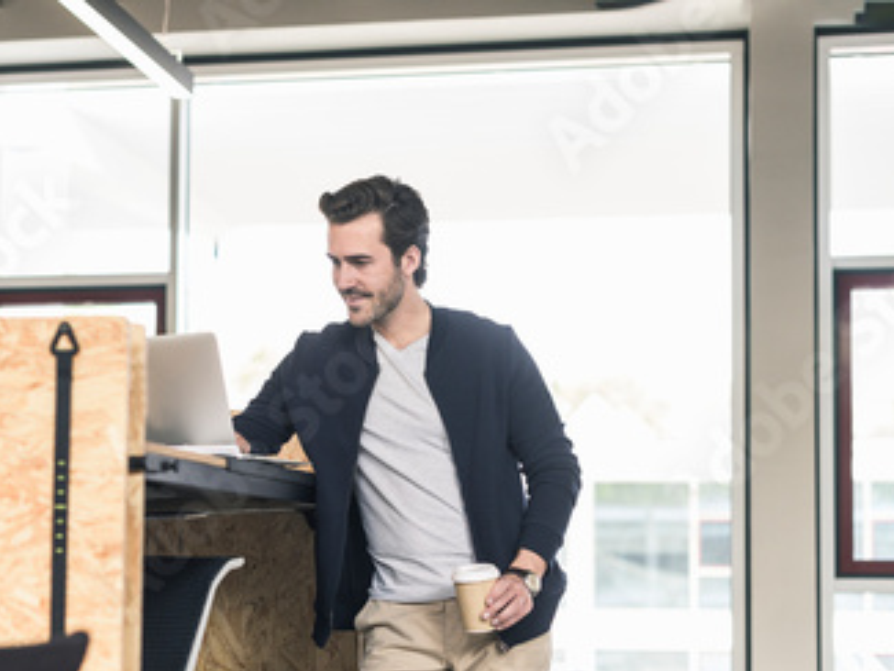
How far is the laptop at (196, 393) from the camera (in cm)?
255.9
